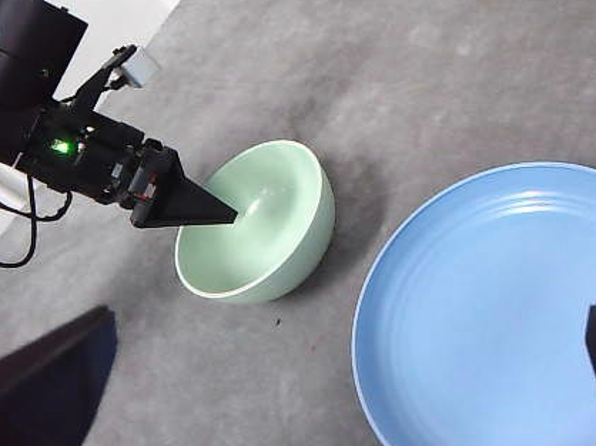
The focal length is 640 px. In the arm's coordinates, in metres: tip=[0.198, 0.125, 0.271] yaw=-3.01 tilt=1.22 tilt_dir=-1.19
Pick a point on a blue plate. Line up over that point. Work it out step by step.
Blue plate: at (476, 386)
Where the gripper would land: below the image
Error right in the image ~ -0.068 m
Error up in the image ~ 0.102 m
Image right, in the arm's axes = (cos(yaw), sin(yaw)) = (cos(-3.01), sin(-3.01)) = (-0.991, -0.131)
Image up, in the arm's axes = (-sin(yaw), cos(yaw)) = (0.131, -0.991)
Move = error right * image right + error up * image up = -0.068 * (-0.991, -0.131) + 0.102 * (0.131, -0.991) = (0.081, -0.092) m
New position = tip + move = (0.198, 0.125) + (0.081, -0.092) = (0.279, 0.033) m
Length of the move = sqrt(0.081**2 + (-0.092)**2) = 0.123 m
Already lined up (within 0.02 m)? 0.123 >= 0.02, so no
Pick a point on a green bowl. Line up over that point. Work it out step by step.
Green bowl: at (255, 258)
Where the gripper would land: below the image
Error right in the image ~ -0.232 m
Error up in the image ~ 0.243 m
Image right, in the arm's axes = (cos(yaw), sin(yaw)) = (cos(-3.01), sin(-3.01)) = (-0.991, -0.131)
Image up, in the arm's axes = (-sin(yaw), cos(yaw)) = (0.131, -0.991)
Move = error right * image right + error up * image up = -0.232 * (-0.991, -0.131) + 0.243 * (0.131, -0.991) = (0.262, -0.210) m
New position = tip + move = (0.198, 0.125) + (0.262, -0.210) = (0.460, -0.085) m
Length of the move = sqrt(0.262**2 + (-0.210)**2) = 0.336 m
Already lined up (within 0.02 m)? 0.336 >= 0.02, so no
